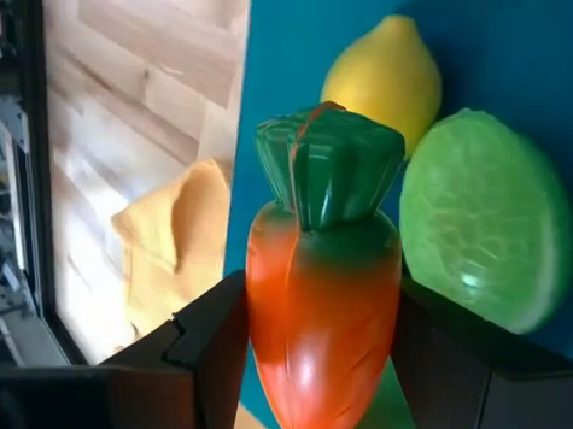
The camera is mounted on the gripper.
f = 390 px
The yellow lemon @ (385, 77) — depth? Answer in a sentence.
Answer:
It's 0.134 m away.
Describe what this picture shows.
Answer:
A gripper holds an orange toy carrot with a green top above a blue surface, with a yellow lemon, a green rounded item and an orange cloth on a wooden table nearby.
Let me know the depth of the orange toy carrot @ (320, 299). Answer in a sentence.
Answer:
That's 0.079 m.
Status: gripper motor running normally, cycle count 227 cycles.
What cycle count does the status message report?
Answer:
The status message reports 227 cycles.
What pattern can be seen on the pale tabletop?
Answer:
Wood grain in strips
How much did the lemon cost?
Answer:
I can't tell its price from the photo.
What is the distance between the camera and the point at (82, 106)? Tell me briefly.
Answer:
Somewhere near 0.389 m.
